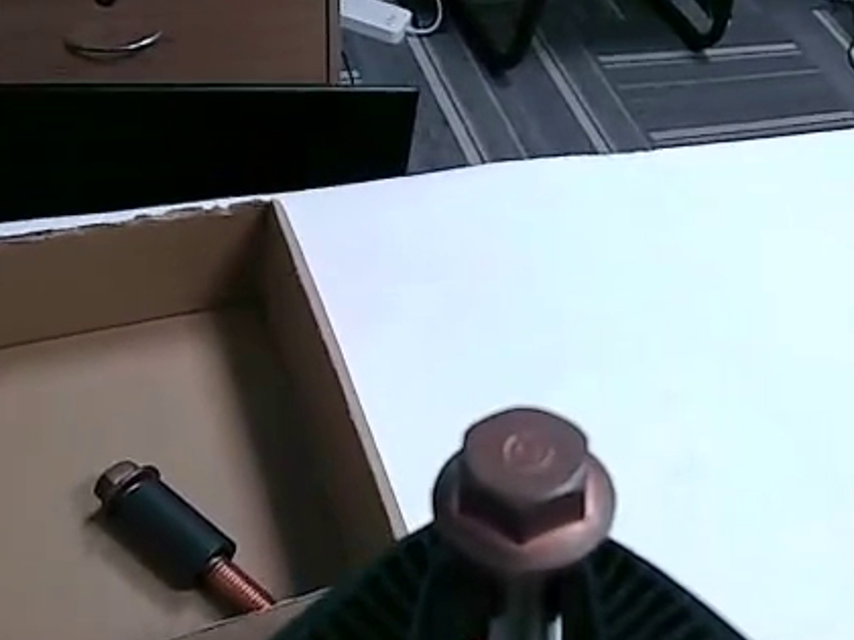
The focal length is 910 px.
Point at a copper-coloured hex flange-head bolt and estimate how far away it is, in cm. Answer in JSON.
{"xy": [188, 551], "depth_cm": 30.4}
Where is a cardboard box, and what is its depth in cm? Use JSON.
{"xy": [155, 340], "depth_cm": 37.0}
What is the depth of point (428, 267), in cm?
41.9
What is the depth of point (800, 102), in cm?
206.5
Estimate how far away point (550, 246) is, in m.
0.439
